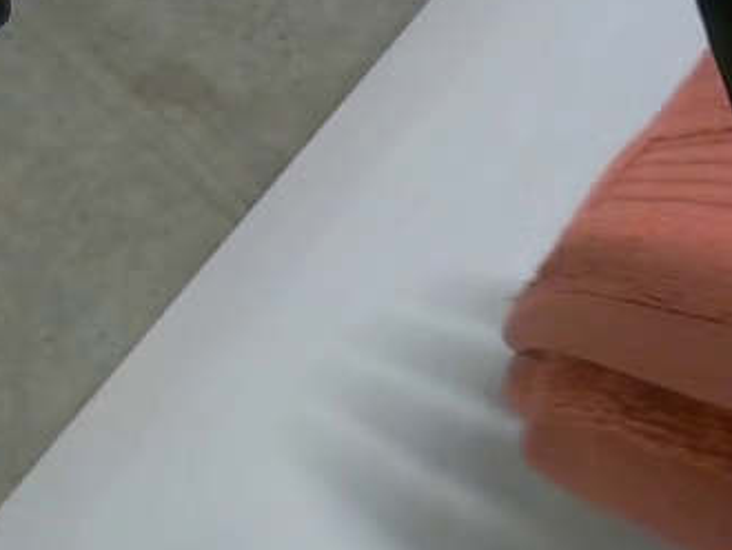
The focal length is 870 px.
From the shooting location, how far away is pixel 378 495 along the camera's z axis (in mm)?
263

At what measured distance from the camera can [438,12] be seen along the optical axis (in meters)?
0.628

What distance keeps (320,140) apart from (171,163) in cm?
10.7

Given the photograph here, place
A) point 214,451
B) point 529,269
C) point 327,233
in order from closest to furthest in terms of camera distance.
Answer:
point 529,269 → point 214,451 → point 327,233

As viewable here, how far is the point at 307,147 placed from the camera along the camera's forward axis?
63.8 cm

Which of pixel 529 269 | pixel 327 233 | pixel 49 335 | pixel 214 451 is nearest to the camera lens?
pixel 529 269

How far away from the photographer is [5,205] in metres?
0.565

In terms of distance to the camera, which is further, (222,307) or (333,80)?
(333,80)

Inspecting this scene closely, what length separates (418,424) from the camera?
27.2cm

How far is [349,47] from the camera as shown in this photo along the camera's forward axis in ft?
2.145

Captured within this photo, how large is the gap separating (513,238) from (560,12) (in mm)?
176

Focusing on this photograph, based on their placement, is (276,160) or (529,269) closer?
(529,269)

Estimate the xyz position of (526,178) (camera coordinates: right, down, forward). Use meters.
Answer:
(0.060, -0.037, 0.331)

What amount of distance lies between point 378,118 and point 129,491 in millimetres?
266

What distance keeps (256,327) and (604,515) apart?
26.9 cm

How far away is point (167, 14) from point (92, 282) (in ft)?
0.642

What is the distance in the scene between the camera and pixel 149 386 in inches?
19.99

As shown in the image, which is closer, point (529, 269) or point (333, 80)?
point (529, 269)

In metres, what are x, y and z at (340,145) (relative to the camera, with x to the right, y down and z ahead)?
(-0.017, -0.086, 0.568)

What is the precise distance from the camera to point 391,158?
0.464 m

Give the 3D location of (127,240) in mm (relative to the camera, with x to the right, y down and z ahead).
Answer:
(-167, -24, 601)

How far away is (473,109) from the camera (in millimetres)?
422

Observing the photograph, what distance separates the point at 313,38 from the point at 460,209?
1.097 ft
